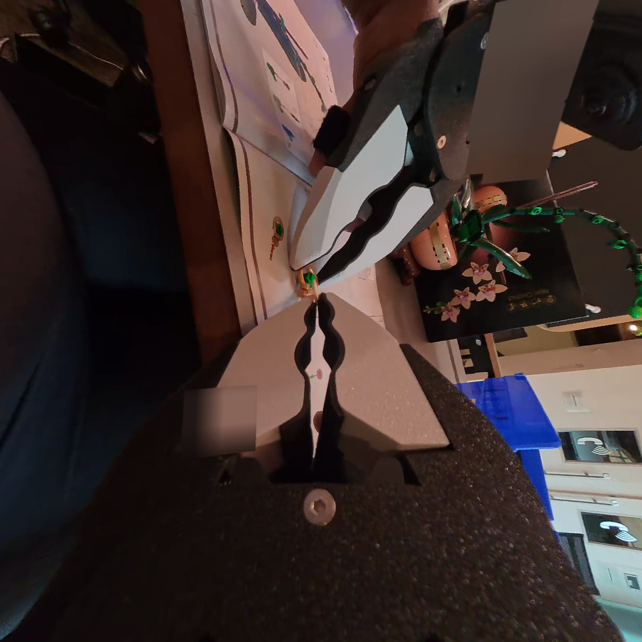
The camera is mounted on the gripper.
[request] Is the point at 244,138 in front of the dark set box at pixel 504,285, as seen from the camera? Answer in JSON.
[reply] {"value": true}
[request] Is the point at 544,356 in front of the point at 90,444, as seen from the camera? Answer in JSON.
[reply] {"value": false}
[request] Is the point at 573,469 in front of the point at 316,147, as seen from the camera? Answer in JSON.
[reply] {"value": false}
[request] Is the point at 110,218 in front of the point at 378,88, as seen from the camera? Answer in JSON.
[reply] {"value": false}
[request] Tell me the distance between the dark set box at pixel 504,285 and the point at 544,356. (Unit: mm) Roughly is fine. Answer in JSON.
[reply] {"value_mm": 5188}
